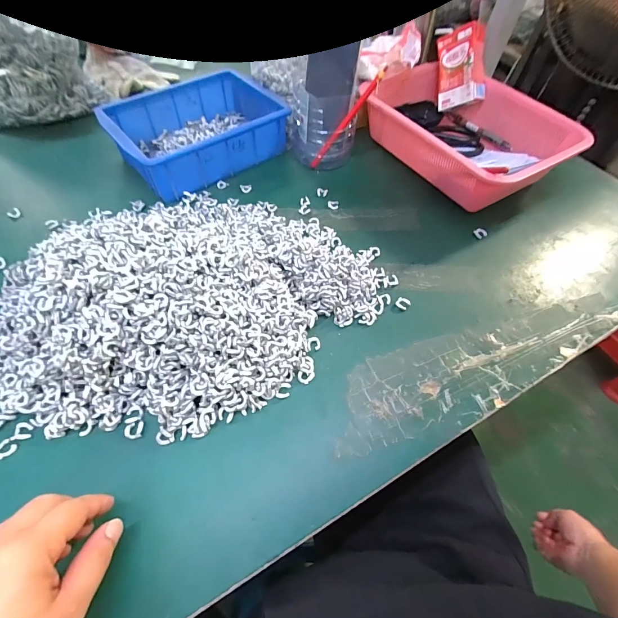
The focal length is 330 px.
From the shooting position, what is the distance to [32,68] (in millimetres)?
504

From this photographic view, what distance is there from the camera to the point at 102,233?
13.97 inches

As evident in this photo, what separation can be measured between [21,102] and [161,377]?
542mm

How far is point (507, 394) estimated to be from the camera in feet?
1.11

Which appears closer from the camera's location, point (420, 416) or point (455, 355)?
point (420, 416)

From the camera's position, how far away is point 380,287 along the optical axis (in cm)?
40.3

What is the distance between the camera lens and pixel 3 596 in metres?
0.17

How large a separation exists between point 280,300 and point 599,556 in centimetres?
51.5

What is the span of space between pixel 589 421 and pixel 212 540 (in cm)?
126.1

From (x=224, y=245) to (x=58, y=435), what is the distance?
0.24m

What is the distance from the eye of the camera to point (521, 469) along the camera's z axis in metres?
0.97

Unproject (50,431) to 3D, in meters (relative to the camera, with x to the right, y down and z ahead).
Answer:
(-0.232, 0.110, 0.297)

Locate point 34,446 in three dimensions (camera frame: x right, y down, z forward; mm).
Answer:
(-244, 122, 295)

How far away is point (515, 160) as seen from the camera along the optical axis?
507 mm

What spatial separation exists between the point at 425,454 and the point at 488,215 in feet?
1.15

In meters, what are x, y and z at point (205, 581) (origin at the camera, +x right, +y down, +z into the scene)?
(-0.077, 0.201, 0.244)

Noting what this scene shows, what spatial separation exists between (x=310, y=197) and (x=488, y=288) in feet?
0.90

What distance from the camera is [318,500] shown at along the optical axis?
0.911 ft

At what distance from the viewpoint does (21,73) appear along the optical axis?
1.641 feet

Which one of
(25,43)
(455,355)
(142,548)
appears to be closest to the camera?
(142,548)

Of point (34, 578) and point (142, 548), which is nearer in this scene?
point (34, 578)

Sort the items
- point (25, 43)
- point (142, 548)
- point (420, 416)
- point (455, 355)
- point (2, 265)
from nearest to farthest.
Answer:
point (142, 548)
point (420, 416)
point (455, 355)
point (2, 265)
point (25, 43)

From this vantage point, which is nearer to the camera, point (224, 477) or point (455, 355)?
point (224, 477)
